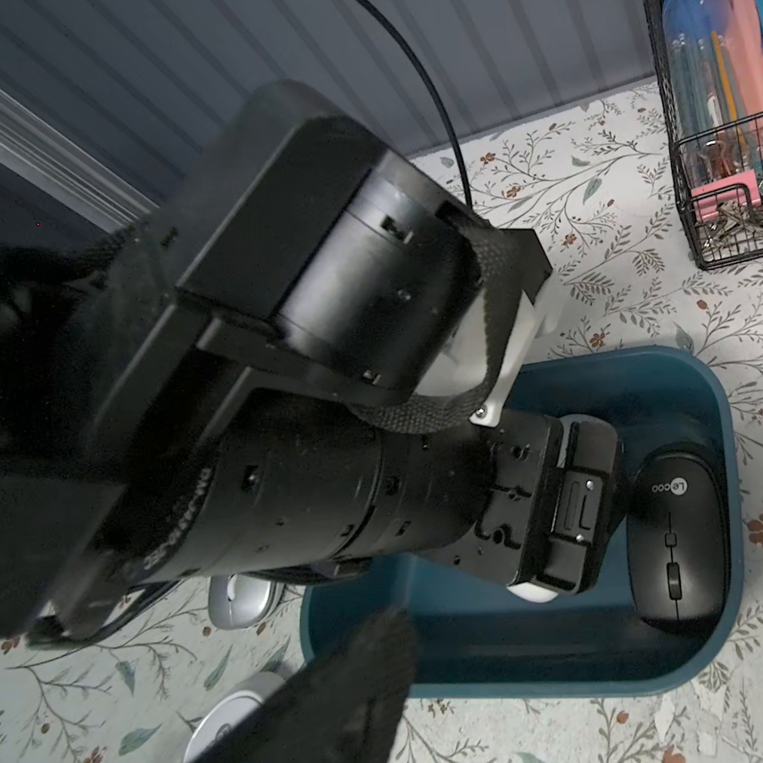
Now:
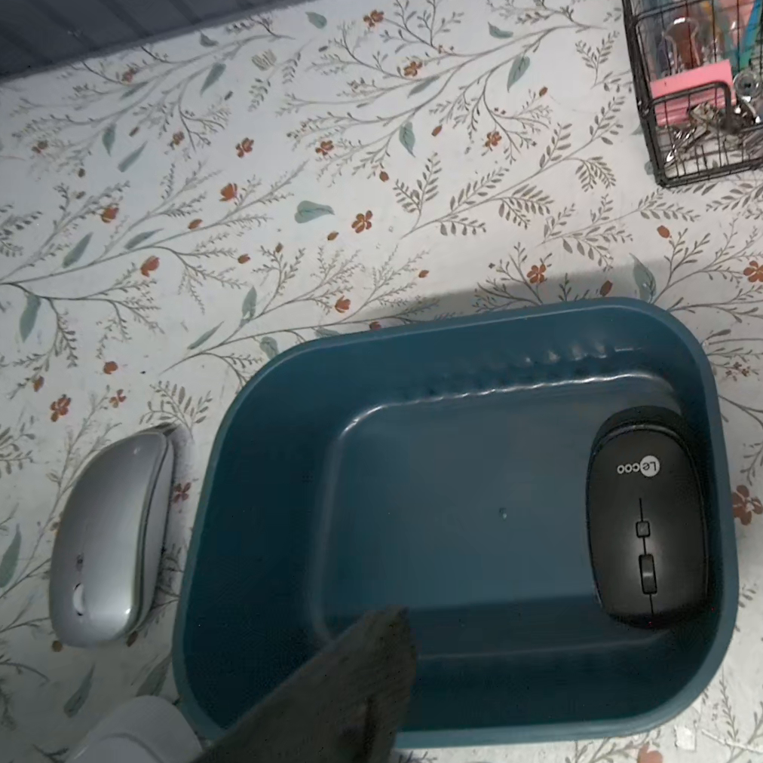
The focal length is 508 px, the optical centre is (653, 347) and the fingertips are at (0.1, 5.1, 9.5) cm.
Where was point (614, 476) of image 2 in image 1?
[650, 495]
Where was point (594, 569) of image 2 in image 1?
[630, 575]
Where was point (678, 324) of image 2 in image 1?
[707, 371]
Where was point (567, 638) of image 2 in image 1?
[604, 638]
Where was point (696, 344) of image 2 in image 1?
[720, 387]
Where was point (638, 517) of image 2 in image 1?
[667, 529]
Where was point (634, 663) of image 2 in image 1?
[661, 662]
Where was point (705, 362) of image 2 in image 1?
[726, 403]
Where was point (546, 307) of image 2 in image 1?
[596, 355]
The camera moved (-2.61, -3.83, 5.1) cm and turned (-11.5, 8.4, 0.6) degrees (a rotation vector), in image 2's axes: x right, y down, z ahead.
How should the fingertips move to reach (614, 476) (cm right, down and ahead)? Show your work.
Same point in image 1: (650, 495)
Lens distortion: small
Without the rotation = (650, 495) rotated by (11.5, -8.4, -0.6) degrees = (577, 390)
Parallax in y = 390 − 476 = -86 px
Pixels from centre = 390 − 347 = 43 px
Depth = (focal length × move down − pixels from centre × move ahead) / parallax = (508 × (-3.83) − 43 × 5.1) / (-86) = (-1945.64 − 219.3) / (-86) = -2164.94 / (-86) = 25.2 cm
Right of the camera ≈ -1.9 cm
Down from the camera ≈ 6.0 cm
Offset = (right, down, depth) − fingertips = (-1.9, 6.0, 25.2) − (0.1, 5.1, 9.5) = (-2.0, 0.9, 15.7) cm
Between the fingers? no
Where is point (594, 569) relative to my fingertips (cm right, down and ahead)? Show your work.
Same point in image 1: (630, 575)
Lens distortion: small
Without the rotation = (630, 575) rotated by (11.5, -8.4, -0.6) degrees = (560, 464)
Parallax in y = 464 − 569 = -105 px
Pixels from centre = 464 − 347 = 117 px
Depth = (focal length × move down − pixels from centre × move ahead) / parallax = (508 × (-3.83) − 117 × 5.1) / (-105) = (-1945.64 − 596.7) / (-105) = -2542.34 / (-105) = 24.2 cm
Right of the camera ≈ -2.8 cm
Down from the camera ≈ 9.9 cm
Offset = (right, down, depth) − fingertips = (-2.8, 9.9, 24.2) − (0.1, 5.1, 9.5) = (-2.9, 4.8, 14.7) cm
Between the fingers? no
